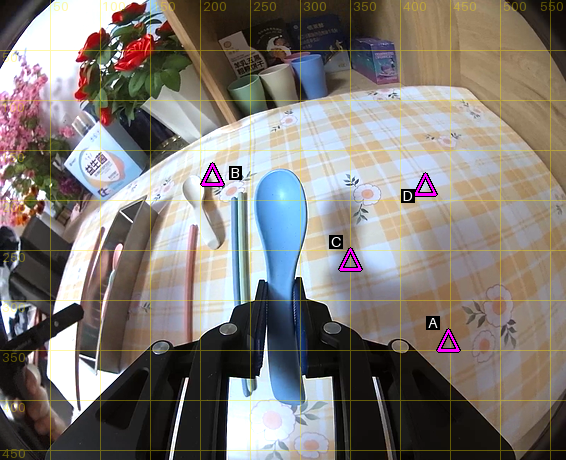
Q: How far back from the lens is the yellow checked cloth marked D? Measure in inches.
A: 7.8
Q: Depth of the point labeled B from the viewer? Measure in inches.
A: 13.3
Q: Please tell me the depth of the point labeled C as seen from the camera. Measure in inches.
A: 7.3
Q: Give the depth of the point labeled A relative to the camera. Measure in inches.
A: 4.6
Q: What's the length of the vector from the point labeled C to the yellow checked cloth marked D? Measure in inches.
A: 4.9
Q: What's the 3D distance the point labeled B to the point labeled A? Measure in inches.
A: 14.7
